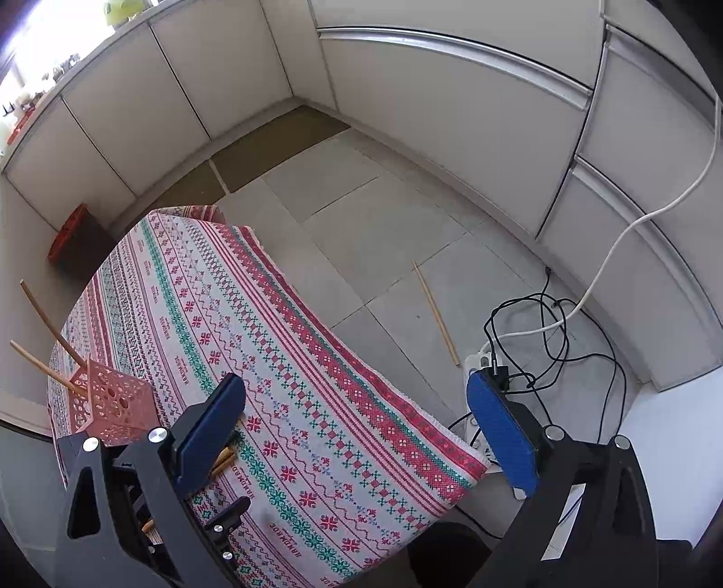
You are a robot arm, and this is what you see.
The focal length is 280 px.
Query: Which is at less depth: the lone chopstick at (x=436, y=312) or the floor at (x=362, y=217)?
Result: lone chopstick
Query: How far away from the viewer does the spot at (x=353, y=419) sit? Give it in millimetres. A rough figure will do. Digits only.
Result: 221
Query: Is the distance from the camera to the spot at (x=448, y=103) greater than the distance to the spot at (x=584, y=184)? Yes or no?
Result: Yes
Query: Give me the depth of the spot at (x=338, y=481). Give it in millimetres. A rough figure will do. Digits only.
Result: 199
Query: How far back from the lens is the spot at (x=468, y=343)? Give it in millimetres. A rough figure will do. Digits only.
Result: 493
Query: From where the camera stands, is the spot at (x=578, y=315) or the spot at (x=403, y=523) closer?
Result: spot at (x=403, y=523)
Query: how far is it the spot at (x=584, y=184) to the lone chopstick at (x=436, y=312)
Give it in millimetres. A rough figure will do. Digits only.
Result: 366
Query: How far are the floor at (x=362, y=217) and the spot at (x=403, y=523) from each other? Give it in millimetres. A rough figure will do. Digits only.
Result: 633
